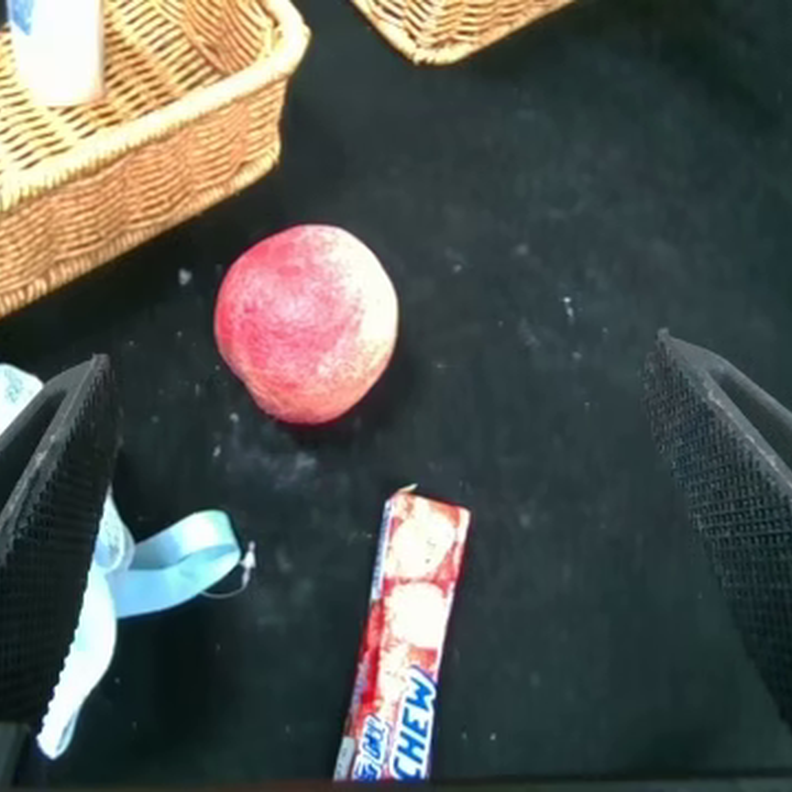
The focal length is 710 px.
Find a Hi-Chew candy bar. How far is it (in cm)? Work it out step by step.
Pixel: (388, 735)
Edges: (363, 633), (441, 647)
Span in the image = √((441 − 363)² + (647 − 633)²) = 79 px
True span ≈ 2.7 cm
Distance from the camera = focal length × true span / span in the image = 710 × 2.7 / 79 = 24.3 cm
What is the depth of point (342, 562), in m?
0.270
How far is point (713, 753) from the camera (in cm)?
26.9
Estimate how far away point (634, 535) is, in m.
0.298
